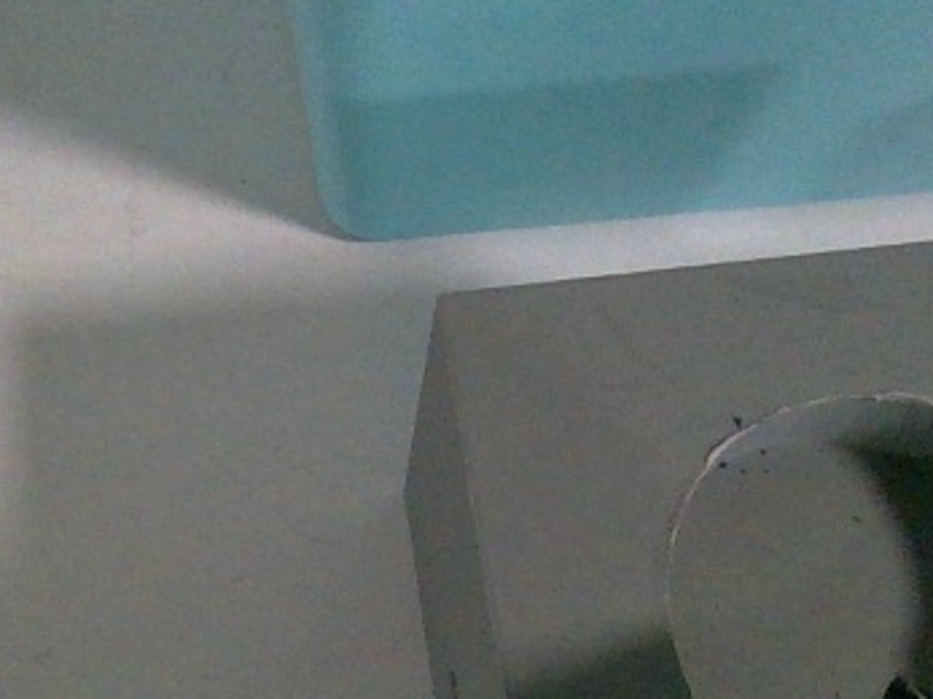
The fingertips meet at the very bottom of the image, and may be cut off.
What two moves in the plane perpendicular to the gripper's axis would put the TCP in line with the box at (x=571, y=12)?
right: 28 millimeters / up: 49 millimeters

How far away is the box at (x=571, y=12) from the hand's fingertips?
104 millimeters

